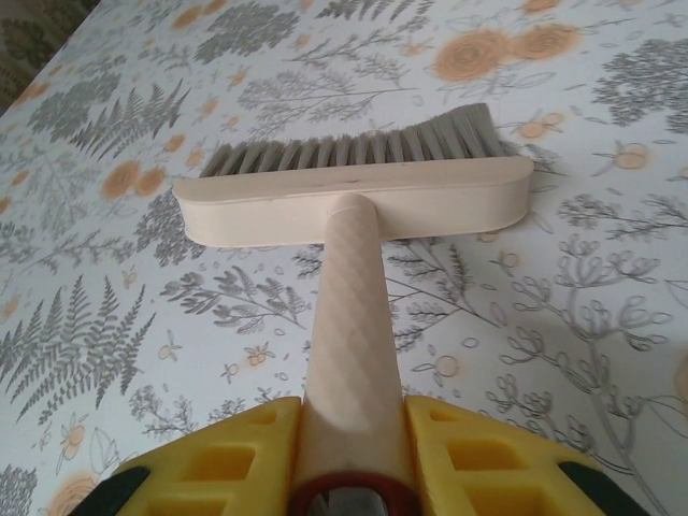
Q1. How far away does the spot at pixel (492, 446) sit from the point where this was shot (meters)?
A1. 0.074

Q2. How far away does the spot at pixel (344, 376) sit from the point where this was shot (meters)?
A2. 0.088

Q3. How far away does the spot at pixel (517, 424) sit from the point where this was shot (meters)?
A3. 0.154

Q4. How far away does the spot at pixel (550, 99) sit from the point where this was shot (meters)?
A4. 0.220

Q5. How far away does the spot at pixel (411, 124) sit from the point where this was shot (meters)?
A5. 0.251

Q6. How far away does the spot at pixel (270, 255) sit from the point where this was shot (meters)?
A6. 0.244

